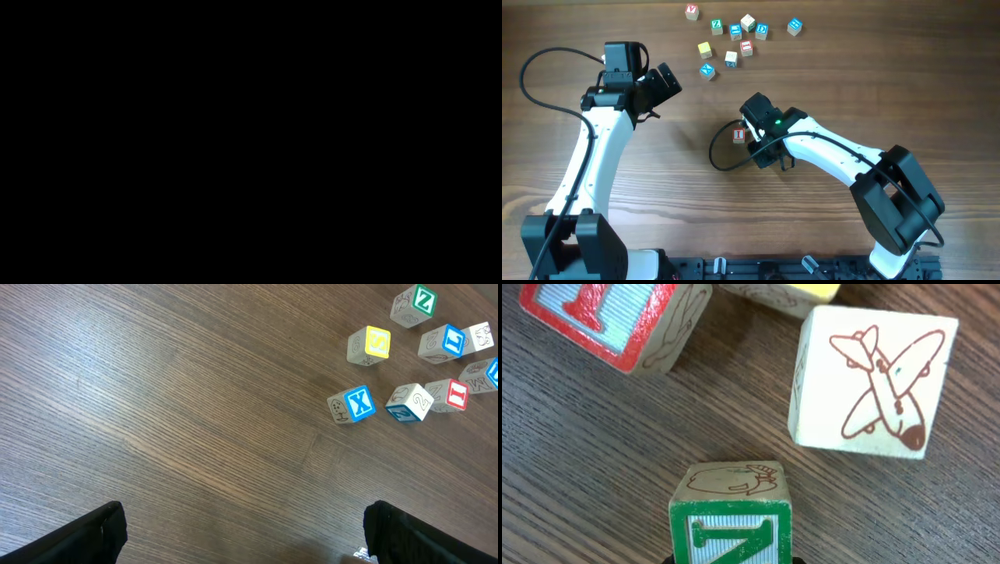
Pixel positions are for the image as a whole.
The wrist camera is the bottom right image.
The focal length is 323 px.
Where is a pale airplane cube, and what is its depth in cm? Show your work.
Location: (870, 376)
Edge pixels: (864, 453), (880, 309)
Apparent size = √((880 − 864)² + (453 − 309)²) = 145 px
Real size ≈ 3.0 cm
Distance = focal length × real size / apparent size = 323 × 3.0 / 145 = 6.7 cm
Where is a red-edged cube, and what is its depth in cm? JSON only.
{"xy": [600, 306], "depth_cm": 7.0}
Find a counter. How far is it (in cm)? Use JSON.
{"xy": [540, 495], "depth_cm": 11.8}
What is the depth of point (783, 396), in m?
0.101
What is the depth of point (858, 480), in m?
0.106
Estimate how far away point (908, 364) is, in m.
0.067
